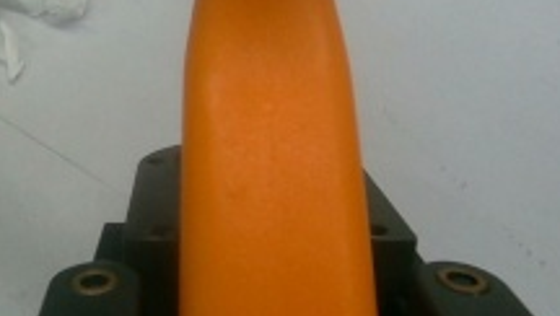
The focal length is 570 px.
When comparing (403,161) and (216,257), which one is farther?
(403,161)

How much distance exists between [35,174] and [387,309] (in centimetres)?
16.6

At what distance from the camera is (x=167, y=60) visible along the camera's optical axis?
245mm

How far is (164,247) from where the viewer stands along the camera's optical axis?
0.262 ft

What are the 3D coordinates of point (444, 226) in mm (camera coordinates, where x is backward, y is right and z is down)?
(-203, 55, 24)

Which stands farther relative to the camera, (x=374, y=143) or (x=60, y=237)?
(x=374, y=143)

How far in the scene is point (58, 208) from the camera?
0.199 meters

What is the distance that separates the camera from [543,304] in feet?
0.618

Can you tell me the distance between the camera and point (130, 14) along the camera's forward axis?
0.262 meters

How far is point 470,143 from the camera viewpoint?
0.224 meters

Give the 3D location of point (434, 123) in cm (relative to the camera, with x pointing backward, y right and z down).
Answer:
(-22.9, 5.8, -1.3)

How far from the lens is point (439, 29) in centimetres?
26.1

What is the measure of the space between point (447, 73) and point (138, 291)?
200mm

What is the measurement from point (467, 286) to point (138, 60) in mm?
197

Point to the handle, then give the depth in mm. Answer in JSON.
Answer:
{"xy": [273, 172], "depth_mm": 75}

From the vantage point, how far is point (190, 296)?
7.0 cm

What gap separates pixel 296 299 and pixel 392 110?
0.567 feet

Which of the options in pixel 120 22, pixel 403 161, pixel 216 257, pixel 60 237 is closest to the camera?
pixel 216 257
